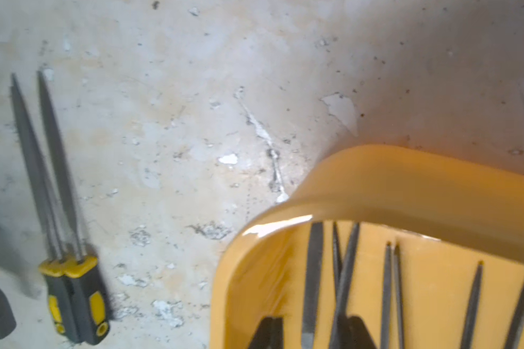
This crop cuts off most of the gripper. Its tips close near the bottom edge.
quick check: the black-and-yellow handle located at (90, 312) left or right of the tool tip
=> I'd say left.
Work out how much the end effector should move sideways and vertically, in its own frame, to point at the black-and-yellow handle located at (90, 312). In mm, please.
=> It's 141 mm left and 117 mm down.
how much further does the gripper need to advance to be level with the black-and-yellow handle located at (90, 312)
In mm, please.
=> It's 99 mm.
